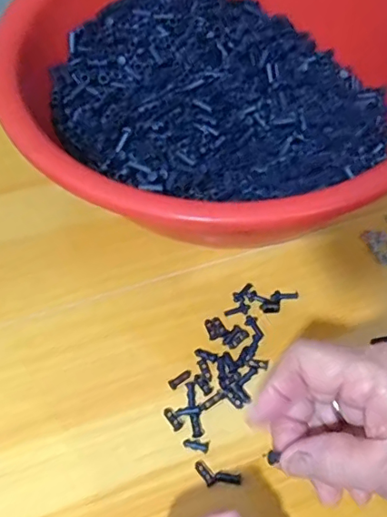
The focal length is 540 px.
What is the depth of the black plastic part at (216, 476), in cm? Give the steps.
Edges: (194, 468), (242, 484)
Physical size ≈ 3.2 cm
Size in pixels = sqrt((242 - 194)^2 + (484 - 468)^2) = 51 px
Distance from the camera = focal length * physical size / size in pixels = 540 * 3.2 / 51 = 33.9 cm
